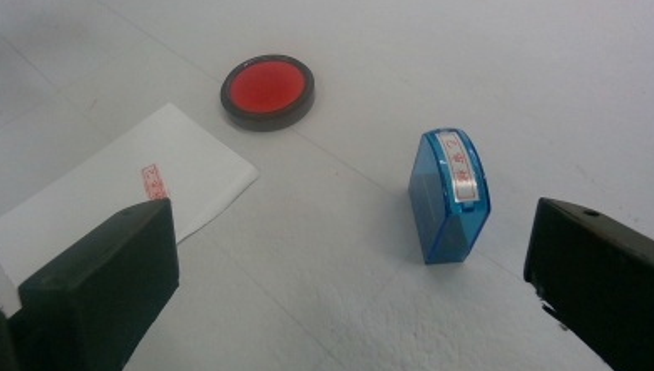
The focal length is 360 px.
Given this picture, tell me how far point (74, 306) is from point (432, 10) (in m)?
0.341

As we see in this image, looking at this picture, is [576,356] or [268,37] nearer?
[576,356]

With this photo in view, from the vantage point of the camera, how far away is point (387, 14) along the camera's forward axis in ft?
1.058

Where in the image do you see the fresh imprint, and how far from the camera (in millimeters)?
(154,181), 239 millimeters

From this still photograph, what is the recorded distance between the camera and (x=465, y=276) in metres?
0.191

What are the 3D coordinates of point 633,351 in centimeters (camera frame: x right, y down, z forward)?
(5.6, 3.1, 6.8)

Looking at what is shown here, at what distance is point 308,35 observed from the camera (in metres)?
0.314

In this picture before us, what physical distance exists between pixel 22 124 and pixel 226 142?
0.174 m

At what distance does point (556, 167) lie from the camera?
0.730 feet

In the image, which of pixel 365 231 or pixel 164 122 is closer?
pixel 365 231

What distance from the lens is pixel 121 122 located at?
273 millimetres

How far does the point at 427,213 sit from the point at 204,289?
12.6 cm

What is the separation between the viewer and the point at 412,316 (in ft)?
0.595

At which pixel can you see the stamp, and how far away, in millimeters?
(449, 194), 156 millimeters

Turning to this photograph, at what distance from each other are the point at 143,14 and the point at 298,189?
0.268m

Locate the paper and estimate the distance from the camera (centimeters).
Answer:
[114, 199], 23.4 centimeters

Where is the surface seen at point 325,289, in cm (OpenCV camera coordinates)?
(-0.1, 5.5, 19.2)

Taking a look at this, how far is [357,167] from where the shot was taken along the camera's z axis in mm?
234

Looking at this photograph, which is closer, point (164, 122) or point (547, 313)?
point (547, 313)

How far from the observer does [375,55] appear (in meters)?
0.293
